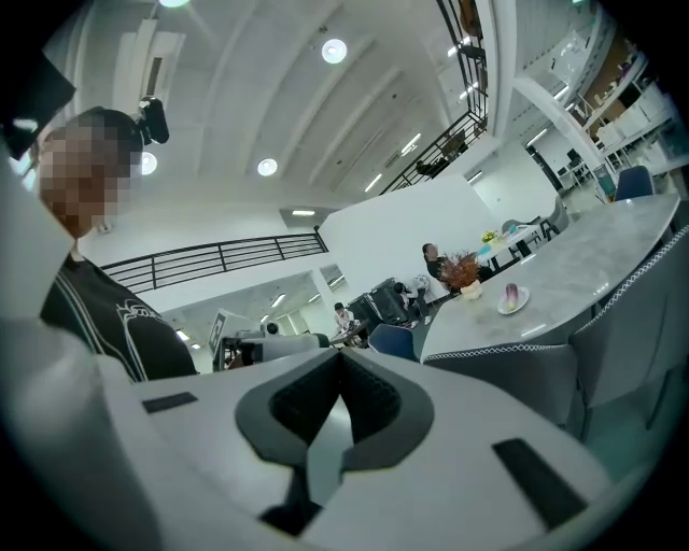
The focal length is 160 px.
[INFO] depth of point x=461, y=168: 3644 millimetres
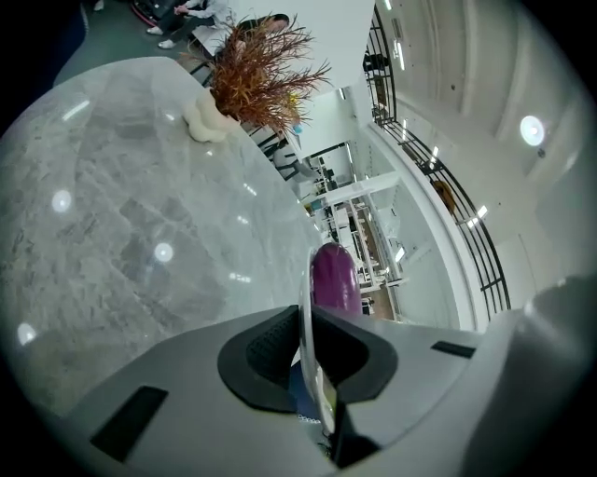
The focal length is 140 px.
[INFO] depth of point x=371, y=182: 2962 millimetres
